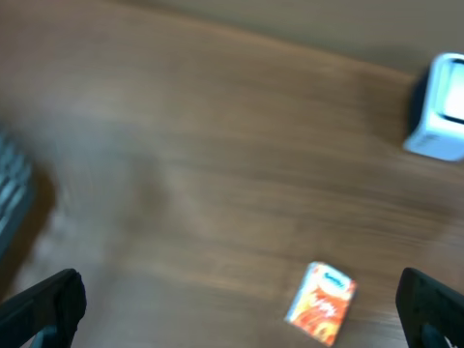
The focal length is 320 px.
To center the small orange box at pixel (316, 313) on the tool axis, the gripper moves 8.3 cm to the right and 21.4 cm down.
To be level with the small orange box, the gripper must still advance 16.9 cm.
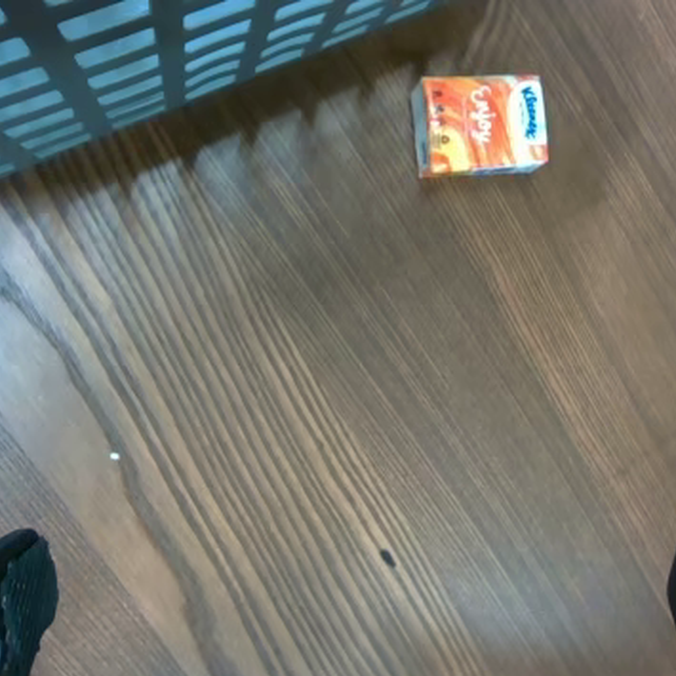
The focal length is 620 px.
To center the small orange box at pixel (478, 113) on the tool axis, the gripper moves 6.5 cm to the right and 3.6 cm up.
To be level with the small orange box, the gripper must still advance 29.6 cm.
